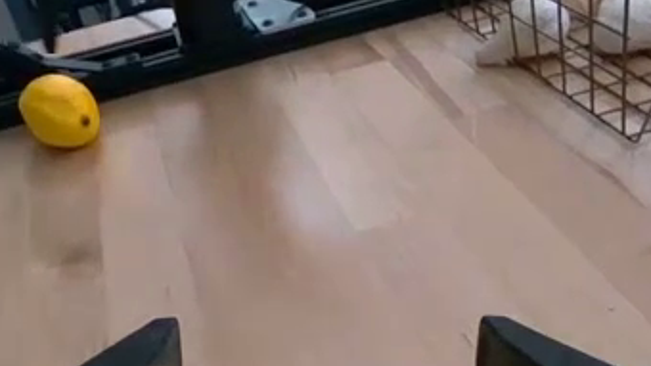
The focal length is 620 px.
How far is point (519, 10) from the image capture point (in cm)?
46.7

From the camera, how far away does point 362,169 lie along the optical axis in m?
0.390

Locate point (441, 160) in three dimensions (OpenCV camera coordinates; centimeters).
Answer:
(6.9, -1.3, 38.9)

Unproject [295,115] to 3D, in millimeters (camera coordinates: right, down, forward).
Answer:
(-22, -48, 456)

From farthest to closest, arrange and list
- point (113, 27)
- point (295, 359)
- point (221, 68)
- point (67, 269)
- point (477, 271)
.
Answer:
point (113, 27)
point (221, 68)
point (67, 269)
point (477, 271)
point (295, 359)

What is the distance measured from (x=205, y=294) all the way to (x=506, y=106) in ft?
0.782

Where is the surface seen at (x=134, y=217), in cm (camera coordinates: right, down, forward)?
(-11.9, 2.1, 37.8)

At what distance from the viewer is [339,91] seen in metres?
0.477

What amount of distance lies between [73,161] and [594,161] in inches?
13.46

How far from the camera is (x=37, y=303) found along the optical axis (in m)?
0.323

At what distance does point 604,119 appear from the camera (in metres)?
0.397

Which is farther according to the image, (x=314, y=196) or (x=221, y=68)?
(x=221, y=68)

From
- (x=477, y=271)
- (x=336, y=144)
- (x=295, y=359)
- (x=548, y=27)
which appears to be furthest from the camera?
(x=548, y=27)

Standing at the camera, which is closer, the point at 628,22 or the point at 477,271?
the point at 477,271

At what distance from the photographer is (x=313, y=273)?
0.320 meters

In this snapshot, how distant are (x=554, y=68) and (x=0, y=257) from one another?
1.284ft

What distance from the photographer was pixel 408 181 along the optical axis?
1.230 ft

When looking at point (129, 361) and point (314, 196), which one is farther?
point (314, 196)

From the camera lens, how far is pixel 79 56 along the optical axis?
545 mm

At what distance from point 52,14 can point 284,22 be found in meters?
0.248

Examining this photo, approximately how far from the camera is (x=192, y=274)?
0.329 m

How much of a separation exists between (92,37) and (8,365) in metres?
0.430

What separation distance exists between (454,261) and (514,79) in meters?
0.191
